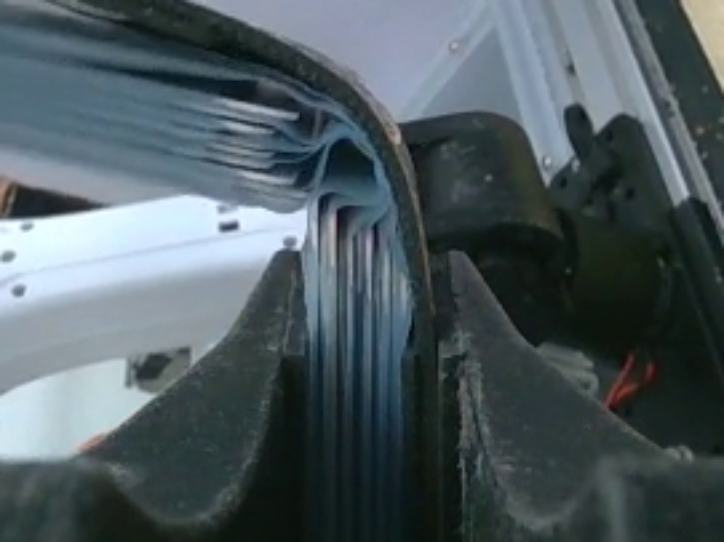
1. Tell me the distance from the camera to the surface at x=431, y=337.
11.4 centimetres.
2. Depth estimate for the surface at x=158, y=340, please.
44.3 centimetres.
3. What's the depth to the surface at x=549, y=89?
62.2 centimetres.
